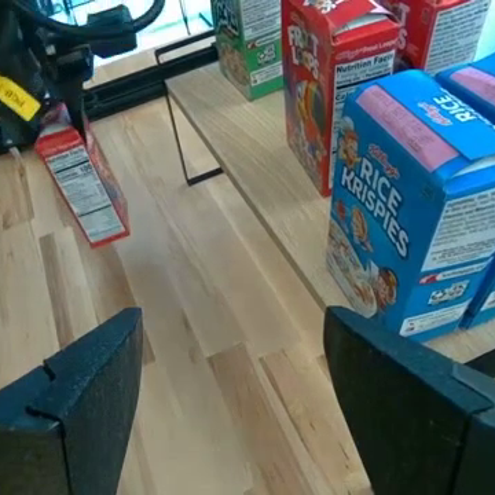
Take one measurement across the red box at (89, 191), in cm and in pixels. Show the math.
True span ≈ 13.2 cm
Opposite edges: (50, 113), (113, 240)
Span in the image = sqrt((113 - 50)^2 + (240 - 113)^2) = 142 px
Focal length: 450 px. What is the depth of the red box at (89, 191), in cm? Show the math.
Distance = focal length * true span / span in the image = 450 * 13.2 / 142 = 41.8 cm
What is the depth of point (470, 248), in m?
0.178
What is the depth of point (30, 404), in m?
0.062
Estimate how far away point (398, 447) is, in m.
0.074
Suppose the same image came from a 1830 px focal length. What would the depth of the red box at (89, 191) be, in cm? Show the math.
Distance = focal length * true span / span in the image = 1830 * 13.2 / 142 = 170.1 cm
